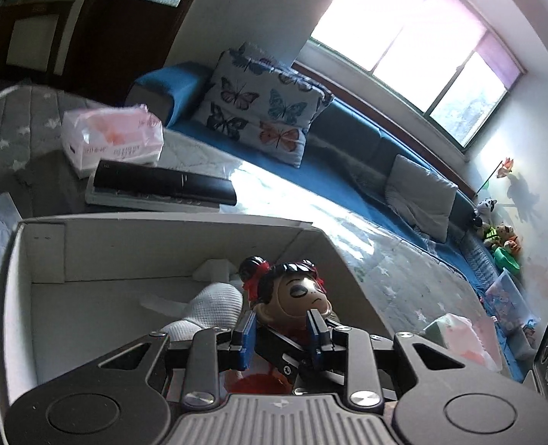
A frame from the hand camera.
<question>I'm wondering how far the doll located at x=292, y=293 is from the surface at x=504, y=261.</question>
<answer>~221.3 centimetres</answer>
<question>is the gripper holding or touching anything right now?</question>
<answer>It looks to have a doll with a brown face and red on its head between its fingers, over the bin.</answer>
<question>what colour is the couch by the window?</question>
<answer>The couch is blue.</answer>
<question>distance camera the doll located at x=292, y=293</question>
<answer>~16.1 centimetres</answer>
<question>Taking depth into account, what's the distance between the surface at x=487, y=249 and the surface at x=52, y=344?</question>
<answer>~253.7 centimetres</answer>
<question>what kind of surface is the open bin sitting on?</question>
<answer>a grey marble-look tabletop</answer>
